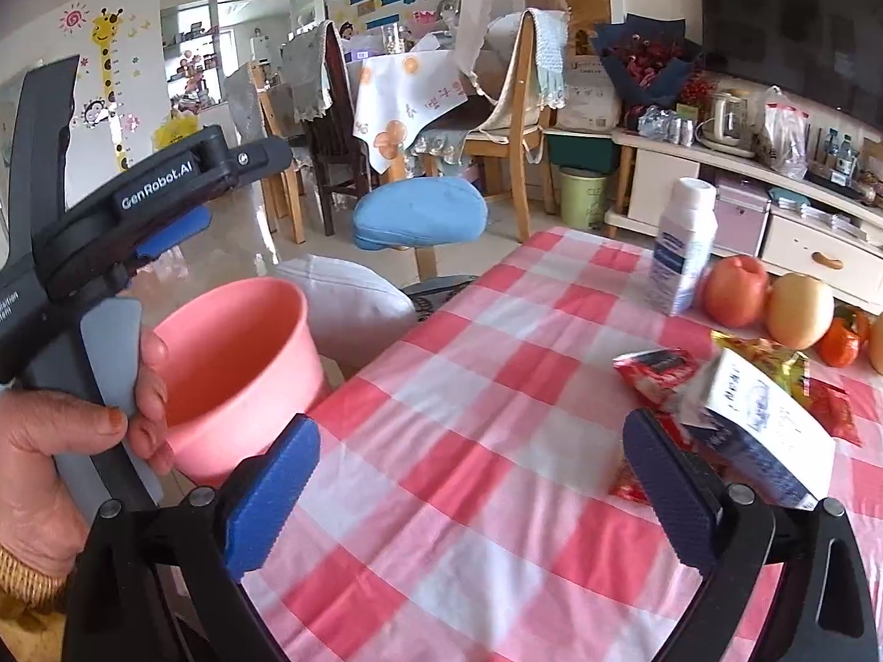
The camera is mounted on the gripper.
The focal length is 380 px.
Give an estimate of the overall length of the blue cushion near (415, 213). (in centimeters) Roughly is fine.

My estimate is 26 centimeters.

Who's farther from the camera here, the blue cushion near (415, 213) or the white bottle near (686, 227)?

Probably the blue cushion.

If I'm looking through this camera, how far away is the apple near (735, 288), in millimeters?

About 304 millimeters.

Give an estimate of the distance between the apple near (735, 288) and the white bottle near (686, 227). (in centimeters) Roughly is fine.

8 centimeters

